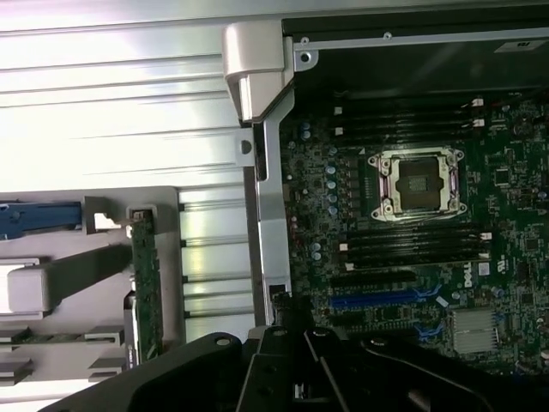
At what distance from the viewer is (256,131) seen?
21.6cm

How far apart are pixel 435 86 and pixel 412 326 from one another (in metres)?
0.25

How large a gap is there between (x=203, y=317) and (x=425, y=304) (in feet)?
0.79

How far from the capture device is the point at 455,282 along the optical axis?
0.36 m

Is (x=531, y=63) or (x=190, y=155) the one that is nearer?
(x=531, y=63)

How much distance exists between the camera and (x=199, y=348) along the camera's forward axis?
3.83 inches

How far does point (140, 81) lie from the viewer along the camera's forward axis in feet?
1.19

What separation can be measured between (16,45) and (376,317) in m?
0.48

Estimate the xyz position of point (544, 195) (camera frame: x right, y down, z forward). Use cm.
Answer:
(28.8, -1.6, 35.5)

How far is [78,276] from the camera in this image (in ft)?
0.88

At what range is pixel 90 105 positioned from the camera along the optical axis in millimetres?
364

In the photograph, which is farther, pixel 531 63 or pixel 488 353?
pixel 488 353

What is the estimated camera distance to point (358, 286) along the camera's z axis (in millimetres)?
354

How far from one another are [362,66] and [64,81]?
1.037ft

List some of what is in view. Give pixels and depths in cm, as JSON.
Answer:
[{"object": "gpu", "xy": [146, 293], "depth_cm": 30.7}, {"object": "processor socket", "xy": [419, 179], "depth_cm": 35.0}]

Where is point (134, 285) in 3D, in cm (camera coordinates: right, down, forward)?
(-11.9, 6.4, 28.8)

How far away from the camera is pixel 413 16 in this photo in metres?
0.20
